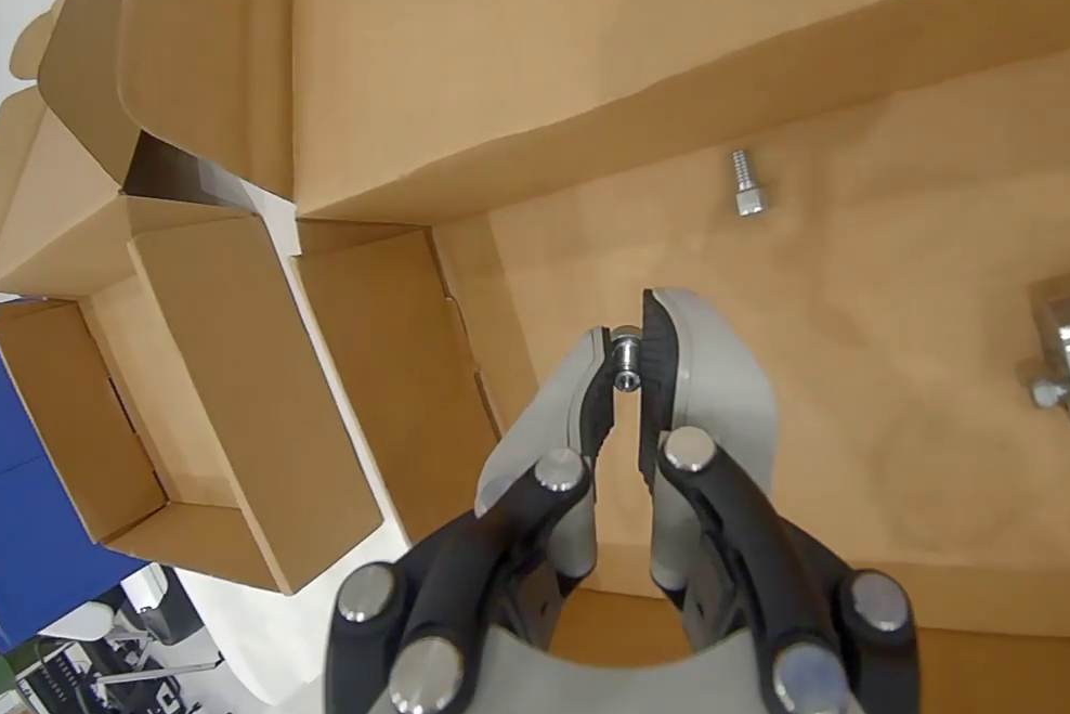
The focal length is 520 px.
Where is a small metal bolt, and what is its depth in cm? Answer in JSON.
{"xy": [747, 190], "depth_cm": 16.9}
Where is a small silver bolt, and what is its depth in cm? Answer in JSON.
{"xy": [1051, 392], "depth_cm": 14.9}
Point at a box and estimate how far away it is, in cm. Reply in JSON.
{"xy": [159, 483], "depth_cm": 46.2}
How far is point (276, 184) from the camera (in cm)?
17.7
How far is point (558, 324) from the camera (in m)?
0.22
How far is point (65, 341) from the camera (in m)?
0.41
